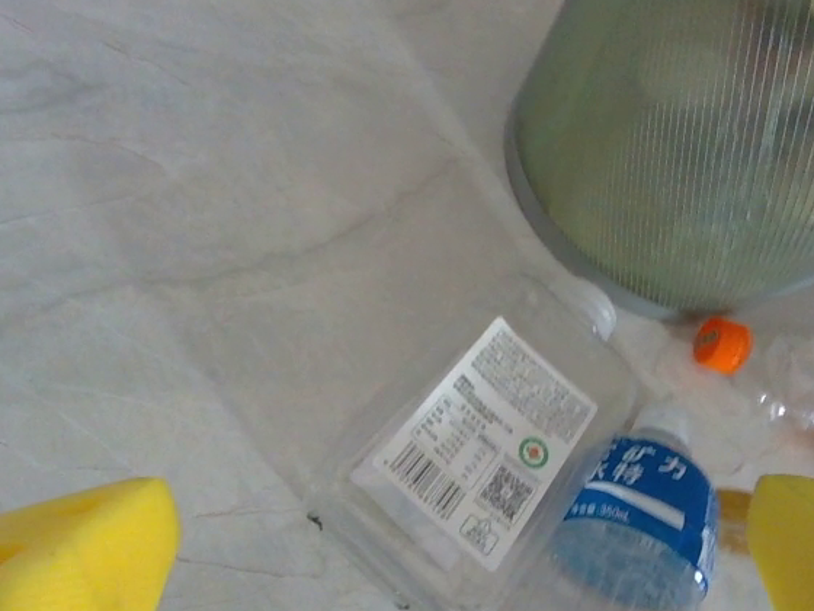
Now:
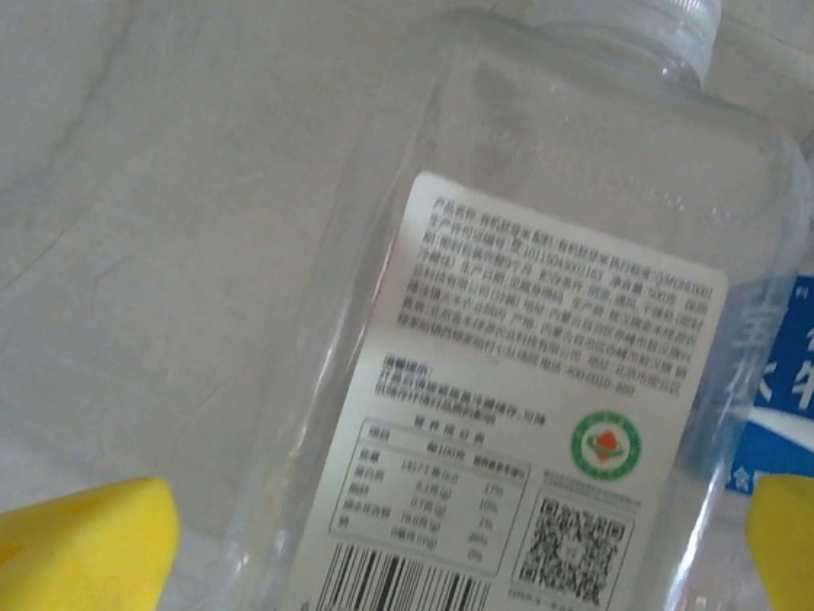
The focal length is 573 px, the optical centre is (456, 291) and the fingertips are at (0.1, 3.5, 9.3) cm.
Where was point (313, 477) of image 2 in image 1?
[413, 408]
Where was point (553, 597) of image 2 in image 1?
[492, 510]
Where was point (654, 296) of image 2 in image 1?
[568, 402]
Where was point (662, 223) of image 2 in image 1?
[578, 376]
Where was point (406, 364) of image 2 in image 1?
[467, 381]
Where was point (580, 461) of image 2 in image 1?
[521, 455]
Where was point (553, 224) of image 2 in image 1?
[538, 358]
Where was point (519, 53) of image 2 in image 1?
[544, 296]
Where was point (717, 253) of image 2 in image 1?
[596, 395]
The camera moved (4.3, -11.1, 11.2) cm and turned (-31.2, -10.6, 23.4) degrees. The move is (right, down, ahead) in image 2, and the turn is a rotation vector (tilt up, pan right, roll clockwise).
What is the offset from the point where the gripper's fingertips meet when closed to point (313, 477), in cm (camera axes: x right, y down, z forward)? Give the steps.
Same point in image 1: (413, 408)
Lens distortion: small
Corrected for the turn = (413, 408) rotated by (31.2, 10.6, -23.4) degrees = (505, 79)
Shift in y = 79 − 477 = -398 px
Pixels from centre = 79 − 291 = -212 px
Depth = (focal length × move down − pixels from centre × move ahead) / shift = (573 × (-11.1) − (-212) × 11.2) / (-398) = (-6360.3 − (-2374.4)) / (-398) = -3985.9 / (-398) = 10.0 cm
Right of the camera = (x − centre x) × depth / focal length = (313 − 456) × 10.0 / 573 = -2.5 cm
Down from the camera = (y − centre y) × depth / focal length = (477 − 291) × 10.0 / 573 = 3.2 cm
Offset = (right, down, depth) − fingertips = (-2.5, 3.2, 10.0) − (0.1, 3.5, 9.3) = (-2.6, -0.3, 0.7) cm
Is that point where the fingertips would close? maybe
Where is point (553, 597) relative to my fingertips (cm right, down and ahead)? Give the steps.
Same point in image 1: (492, 510)
Lens distortion: small
Corrected for the turn = (492, 510) rotated by (31.2, 10.6, -23.4) degrees = (617, 142)
Shift in y = 142 − 597 = -455 px
Pixels from centre = 142 − 291 = -149 px
Depth = (focal length × move down − pixels from centre × move ahead) / shift = (573 × (-11.1) − (-149) × 11.2) / (-455) = (-6360.3 − (-1668.8)) / (-455) = -4691.5 / (-455) = 10.3 cm
Right of the camera = (x − centre x) × depth / focal length = (553 − 456) × 10.3 / 573 = 1.7 cm
Down from the camera = (y − centre y) × depth / focal length = (597 − 291) × 10.3 / 573 = 5.5 cm
Offset = (right, down, depth) − fingertips = (1.7, 5.5, 10.3) − (0.1, 3.5, 9.3) = (1.6, 2.0, 1.0) cm
Is that point where the fingertips would close? no
